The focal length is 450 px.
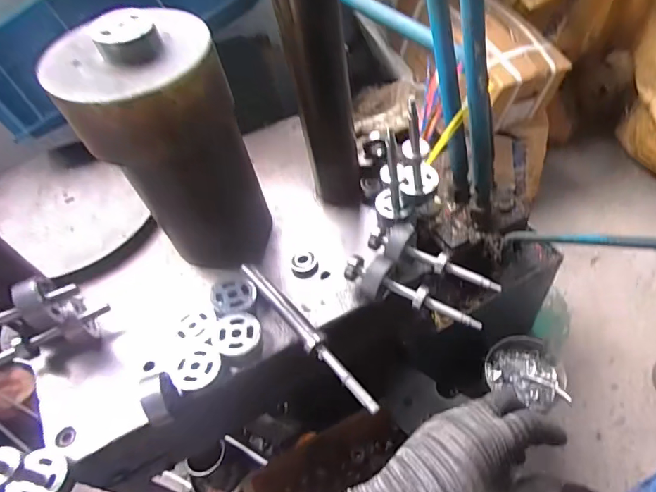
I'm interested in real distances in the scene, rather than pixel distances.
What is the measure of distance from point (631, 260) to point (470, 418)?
943 millimetres

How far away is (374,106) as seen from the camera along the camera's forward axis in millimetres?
972

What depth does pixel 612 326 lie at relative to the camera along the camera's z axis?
0.940 m

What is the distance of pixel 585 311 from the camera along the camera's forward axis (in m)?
0.971

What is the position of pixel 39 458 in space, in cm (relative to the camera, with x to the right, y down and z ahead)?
(-27.6, 20.8, 45.8)

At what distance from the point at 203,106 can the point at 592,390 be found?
2.824 feet

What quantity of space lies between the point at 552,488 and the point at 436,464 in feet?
0.281

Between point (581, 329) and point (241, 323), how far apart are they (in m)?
0.802

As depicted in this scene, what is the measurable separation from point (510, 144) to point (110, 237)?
857 mm

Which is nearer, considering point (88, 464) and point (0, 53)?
point (88, 464)

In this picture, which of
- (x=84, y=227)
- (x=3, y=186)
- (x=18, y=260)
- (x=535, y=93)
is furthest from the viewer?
(x=535, y=93)

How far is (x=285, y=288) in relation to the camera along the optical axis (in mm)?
556

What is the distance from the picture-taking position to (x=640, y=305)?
952 millimetres

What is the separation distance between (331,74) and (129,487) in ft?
1.732

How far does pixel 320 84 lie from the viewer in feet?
1.691

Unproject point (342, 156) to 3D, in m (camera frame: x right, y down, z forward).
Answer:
(0.022, -0.109, 0.583)

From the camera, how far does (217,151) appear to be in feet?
1.521

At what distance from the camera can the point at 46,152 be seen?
2.487ft

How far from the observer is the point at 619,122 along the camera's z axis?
1.302 m

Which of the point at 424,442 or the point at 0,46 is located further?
the point at 0,46

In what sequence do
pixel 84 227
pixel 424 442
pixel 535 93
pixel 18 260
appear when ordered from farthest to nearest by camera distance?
pixel 535 93
pixel 84 227
pixel 18 260
pixel 424 442

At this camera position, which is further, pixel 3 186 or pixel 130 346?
pixel 3 186

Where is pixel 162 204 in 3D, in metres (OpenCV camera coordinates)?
(-0.177, -0.042, 0.528)
